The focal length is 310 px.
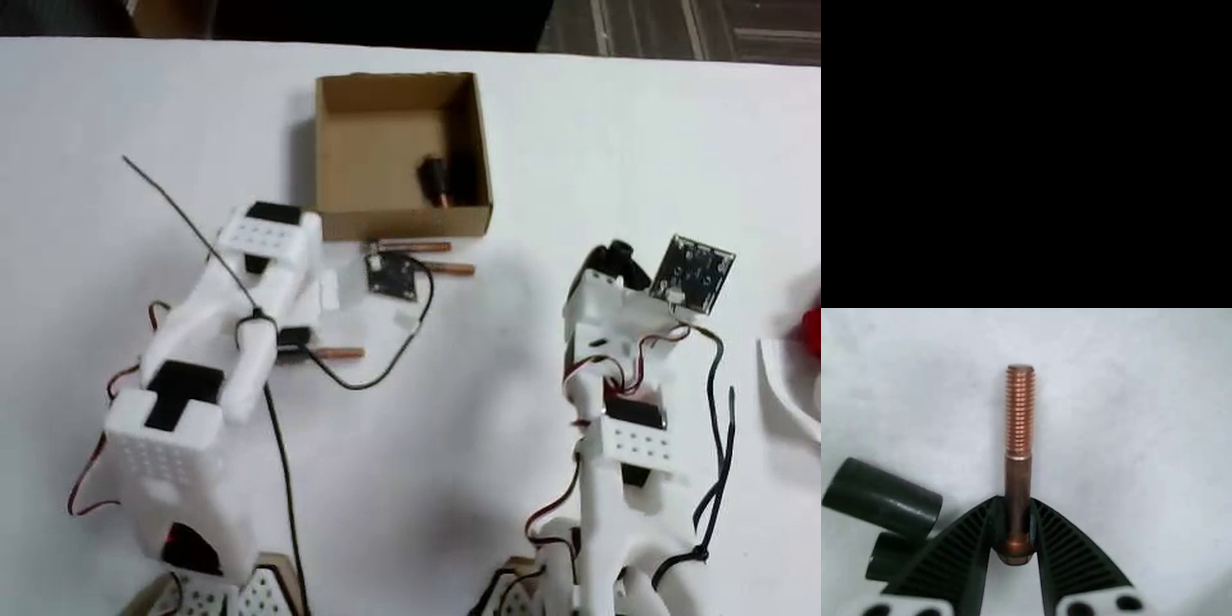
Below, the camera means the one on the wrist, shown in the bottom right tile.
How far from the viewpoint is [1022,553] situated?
0.122 metres

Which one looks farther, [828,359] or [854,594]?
[854,594]

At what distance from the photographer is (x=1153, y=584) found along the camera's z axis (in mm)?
173

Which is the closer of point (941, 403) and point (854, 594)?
point (941, 403)

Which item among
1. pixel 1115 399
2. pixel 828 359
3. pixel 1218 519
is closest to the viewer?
pixel 828 359

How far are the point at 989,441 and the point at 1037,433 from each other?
0.018m

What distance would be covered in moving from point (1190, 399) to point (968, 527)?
3.85 inches

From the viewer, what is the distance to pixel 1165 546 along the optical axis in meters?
0.159

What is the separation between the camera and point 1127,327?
10.3 cm

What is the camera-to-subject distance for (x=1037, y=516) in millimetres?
114

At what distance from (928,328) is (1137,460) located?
94mm

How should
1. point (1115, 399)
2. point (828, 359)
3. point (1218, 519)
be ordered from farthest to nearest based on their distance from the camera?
1. point (1218, 519)
2. point (1115, 399)
3. point (828, 359)

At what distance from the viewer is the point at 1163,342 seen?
107 millimetres

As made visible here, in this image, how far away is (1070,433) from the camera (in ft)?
0.384

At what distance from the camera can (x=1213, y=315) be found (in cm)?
10.6

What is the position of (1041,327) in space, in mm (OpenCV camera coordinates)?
(5, -43, 97)

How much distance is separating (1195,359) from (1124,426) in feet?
0.112

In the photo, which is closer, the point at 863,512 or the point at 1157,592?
the point at 863,512

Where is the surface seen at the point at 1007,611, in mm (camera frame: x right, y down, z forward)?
(-10, 79, 161)

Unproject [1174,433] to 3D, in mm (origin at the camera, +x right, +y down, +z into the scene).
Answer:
(61, -12, 126)

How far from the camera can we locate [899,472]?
0.112m

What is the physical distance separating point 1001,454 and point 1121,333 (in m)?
0.059

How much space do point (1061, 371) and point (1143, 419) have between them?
1.58 inches
